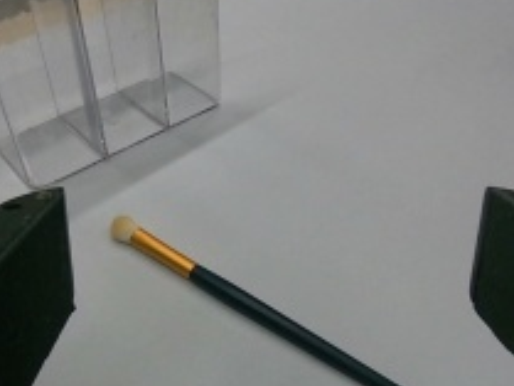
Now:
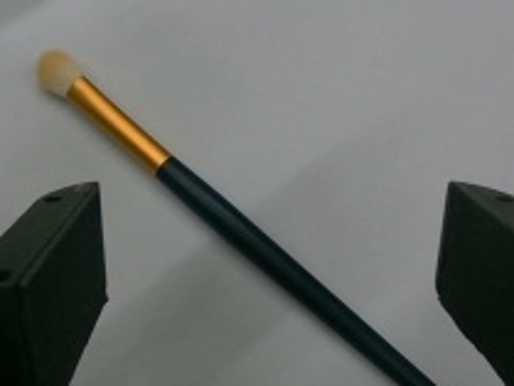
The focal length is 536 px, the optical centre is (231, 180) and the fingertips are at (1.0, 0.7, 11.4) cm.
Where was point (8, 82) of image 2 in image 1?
[92, 237]
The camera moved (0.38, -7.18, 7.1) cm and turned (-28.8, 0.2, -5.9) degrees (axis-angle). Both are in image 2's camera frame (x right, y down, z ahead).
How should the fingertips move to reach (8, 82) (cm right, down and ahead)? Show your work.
Match in image 1: (92, 237)
Lens distortion: small
Corrected for the turn = (92, 237) rotated by (28.8, -0.2, 5.9) degrees = (87, -61)
Disparity in y = -61 - 82 = -143 px
Pixels from centre = -61 - 180 = -241 px
Depth = (focal length * move down - pixels from centre * move ahead) / disparity = (536 * (-7.18) - (-241) * 7.1) / (-143) = (-3848.48 - (-1711.1)) / (-143) = -2137.38 / (-143) = 14.9 cm
Right of the camera = (x - centre x) * depth / focal length = (8 - 231) * 14.9 / 536 = -6.2 cm
Down from the camera = (y - centre y) * depth / focal length = (82 - 180) * 14.9 / 536 = -2.7 cm
Offset = (right, down, depth) - fingertips = (-6.2, -2.7, 14.9) - (1.0, 0.7, 11.4) = (-7.2, -3.4, 3.5) cm
Between the fingers? no
